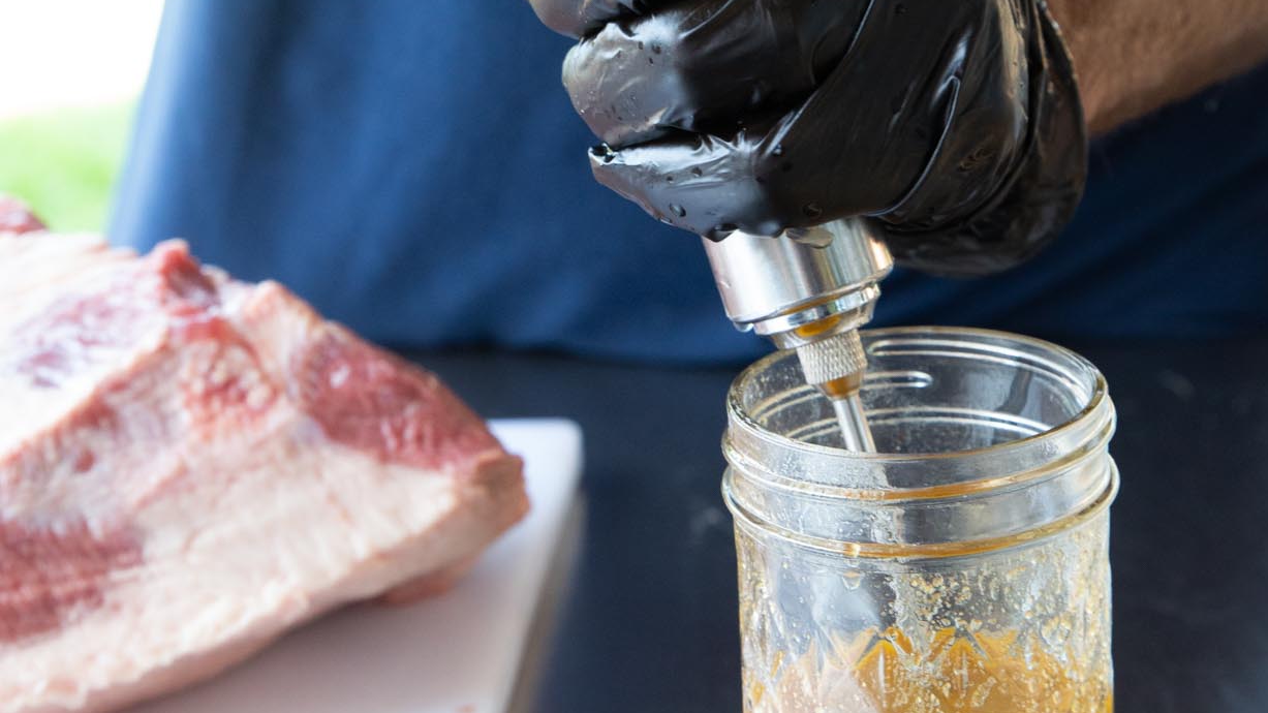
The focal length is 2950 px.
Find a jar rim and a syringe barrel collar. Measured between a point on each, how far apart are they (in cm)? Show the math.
Jar rim: pixel (875, 468), depth ≈ 51.8 cm
Syringe barrel collar: pixel (799, 279), depth ≈ 51.8 cm
Difference across the image ≈ 3.6 cm
Depth difference = 51.8 - 51.8 = 0.0 cm
Total distance = sqrt(difference across the image^2 + depth difference^2) = sqrt(3.6^2 + 0.0^2) = 3.6 cm
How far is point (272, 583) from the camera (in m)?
0.670
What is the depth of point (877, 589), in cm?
51.2
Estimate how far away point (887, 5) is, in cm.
52.0
